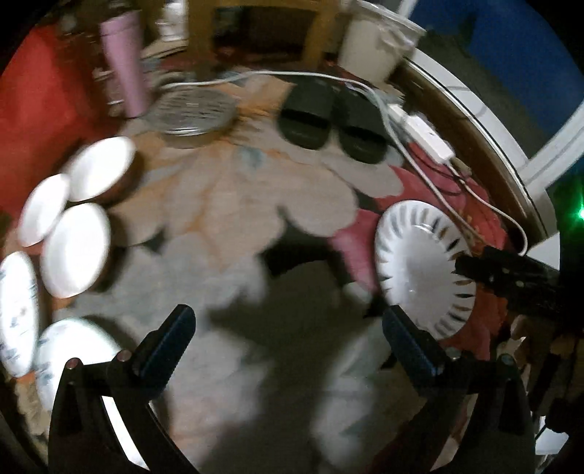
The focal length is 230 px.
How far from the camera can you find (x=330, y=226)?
0.935ft

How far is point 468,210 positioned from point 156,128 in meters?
0.603

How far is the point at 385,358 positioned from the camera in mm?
230

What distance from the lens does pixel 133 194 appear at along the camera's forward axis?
0.817 ft

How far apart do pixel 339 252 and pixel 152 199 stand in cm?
25.2

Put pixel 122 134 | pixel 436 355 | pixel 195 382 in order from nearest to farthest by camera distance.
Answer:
pixel 436 355
pixel 195 382
pixel 122 134

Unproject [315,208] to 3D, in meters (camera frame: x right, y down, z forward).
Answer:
(0.031, -0.046, 0.292)

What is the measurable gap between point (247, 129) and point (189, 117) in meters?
0.098

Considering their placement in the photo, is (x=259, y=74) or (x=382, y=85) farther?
(x=382, y=85)

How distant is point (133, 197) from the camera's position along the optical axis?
24.8 cm

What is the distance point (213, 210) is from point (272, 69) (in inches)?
16.97

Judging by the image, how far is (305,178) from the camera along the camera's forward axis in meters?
0.308

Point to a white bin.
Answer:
(376, 40)

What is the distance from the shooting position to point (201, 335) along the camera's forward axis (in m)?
0.206

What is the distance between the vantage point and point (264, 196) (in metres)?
0.284

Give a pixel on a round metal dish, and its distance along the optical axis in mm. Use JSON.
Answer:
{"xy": [197, 109], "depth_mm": 282}

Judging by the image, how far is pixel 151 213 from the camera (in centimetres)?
24.5

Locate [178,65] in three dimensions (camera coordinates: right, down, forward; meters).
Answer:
(-0.297, -0.469, 0.397)

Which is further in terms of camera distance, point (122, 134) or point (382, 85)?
point (382, 85)

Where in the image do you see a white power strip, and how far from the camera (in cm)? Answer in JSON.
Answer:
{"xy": [423, 135], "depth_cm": 39.9}

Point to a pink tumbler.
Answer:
(124, 62)
